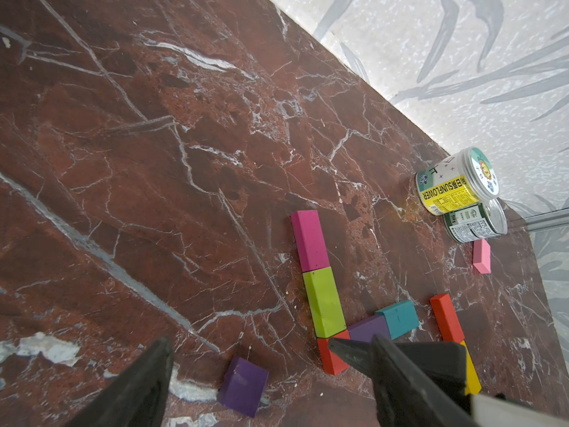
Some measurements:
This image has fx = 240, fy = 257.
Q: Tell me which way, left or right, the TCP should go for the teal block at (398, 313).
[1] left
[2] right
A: 2
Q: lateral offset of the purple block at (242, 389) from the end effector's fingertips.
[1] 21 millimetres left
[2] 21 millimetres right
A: 1
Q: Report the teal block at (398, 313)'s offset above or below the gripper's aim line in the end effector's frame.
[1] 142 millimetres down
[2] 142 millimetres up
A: 1
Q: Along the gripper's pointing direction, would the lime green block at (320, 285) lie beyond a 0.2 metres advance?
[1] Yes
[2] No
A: 2
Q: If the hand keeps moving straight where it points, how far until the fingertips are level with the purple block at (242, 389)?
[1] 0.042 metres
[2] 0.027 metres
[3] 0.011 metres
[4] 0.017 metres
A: 1
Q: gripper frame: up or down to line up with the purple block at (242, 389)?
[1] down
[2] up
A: 1
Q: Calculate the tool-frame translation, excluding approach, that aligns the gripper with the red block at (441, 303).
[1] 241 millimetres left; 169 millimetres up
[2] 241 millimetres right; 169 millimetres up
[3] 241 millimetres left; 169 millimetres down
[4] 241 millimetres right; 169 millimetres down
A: 4
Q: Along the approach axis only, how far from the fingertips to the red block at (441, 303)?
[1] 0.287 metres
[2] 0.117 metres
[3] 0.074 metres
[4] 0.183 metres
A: 4
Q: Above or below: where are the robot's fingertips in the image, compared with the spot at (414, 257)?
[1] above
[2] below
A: 2
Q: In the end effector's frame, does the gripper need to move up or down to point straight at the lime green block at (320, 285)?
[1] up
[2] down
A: 2
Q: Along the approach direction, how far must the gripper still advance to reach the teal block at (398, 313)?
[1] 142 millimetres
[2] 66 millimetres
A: 1
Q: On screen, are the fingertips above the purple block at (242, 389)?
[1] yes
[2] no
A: 1
